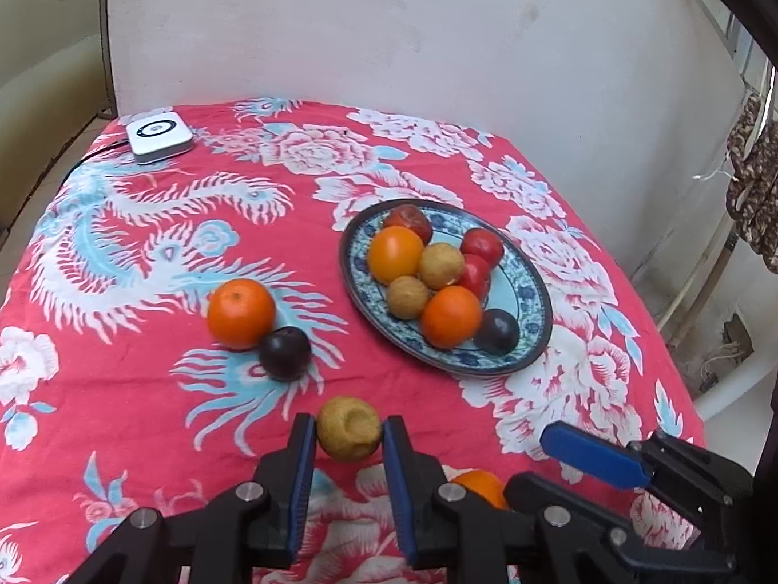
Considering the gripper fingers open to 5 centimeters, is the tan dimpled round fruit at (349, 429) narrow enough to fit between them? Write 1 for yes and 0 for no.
1

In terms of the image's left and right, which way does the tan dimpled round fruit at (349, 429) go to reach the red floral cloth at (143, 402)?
left

